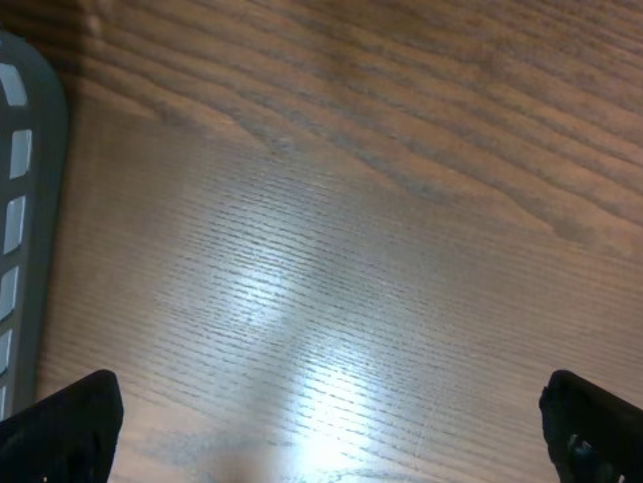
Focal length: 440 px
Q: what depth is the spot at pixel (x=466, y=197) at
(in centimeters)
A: The camera is 23.5cm from the spot at pixel (x=466, y=197).
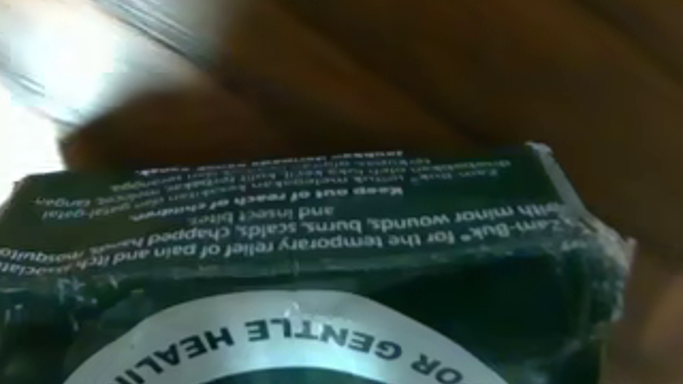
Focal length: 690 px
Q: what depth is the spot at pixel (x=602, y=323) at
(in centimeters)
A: The camera is 6.5cm from the spot at pixel (x=602, y=323).
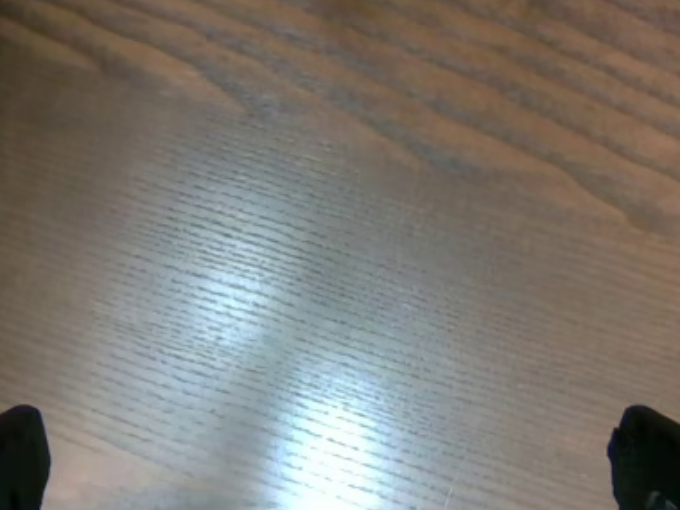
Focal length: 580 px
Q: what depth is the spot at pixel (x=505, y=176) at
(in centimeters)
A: The camera is 23.7cm from the spot at pixel (x=505, y=176).
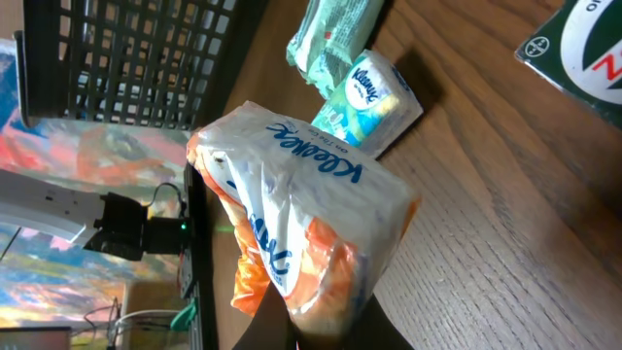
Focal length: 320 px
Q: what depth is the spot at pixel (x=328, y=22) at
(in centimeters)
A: The camera is 23.4cm from the spot at pixel (x=328, y=22).
